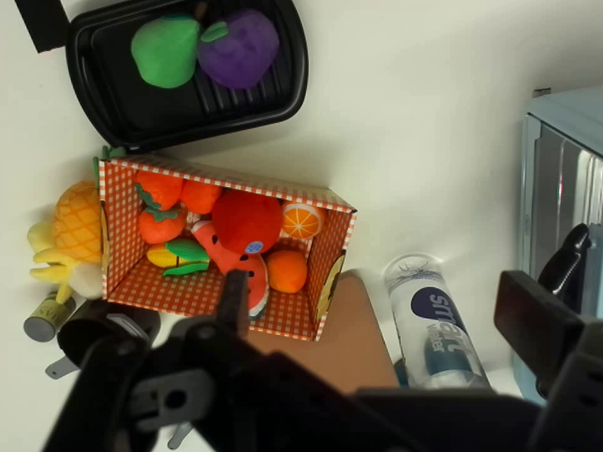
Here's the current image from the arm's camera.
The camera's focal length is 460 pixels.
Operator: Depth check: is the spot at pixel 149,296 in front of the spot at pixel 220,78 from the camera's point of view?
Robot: No.
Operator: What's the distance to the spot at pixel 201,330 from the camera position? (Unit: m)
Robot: 0.113
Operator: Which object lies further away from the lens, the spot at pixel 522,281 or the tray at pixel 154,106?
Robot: tray at pixel 154,106
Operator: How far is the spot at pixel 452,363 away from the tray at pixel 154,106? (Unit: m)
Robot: 0.424
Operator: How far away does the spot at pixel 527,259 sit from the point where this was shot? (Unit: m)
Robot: 0.549
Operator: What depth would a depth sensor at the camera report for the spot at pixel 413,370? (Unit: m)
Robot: 0.465
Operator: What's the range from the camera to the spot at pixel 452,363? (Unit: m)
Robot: 0.437
